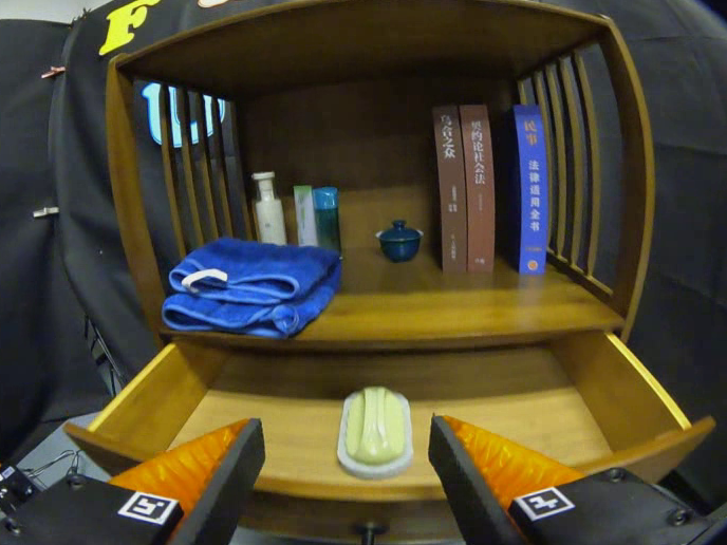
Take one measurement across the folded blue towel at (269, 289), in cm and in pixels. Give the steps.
True span ≈ 19.8 cm
Endpoints: (168, 281), (334, 295)
Span in pixels = sqrt((334 - 168)^2 + (295 - 281)^2) = 167 px
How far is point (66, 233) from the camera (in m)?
0.937
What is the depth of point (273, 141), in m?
0.603
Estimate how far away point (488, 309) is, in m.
0.353
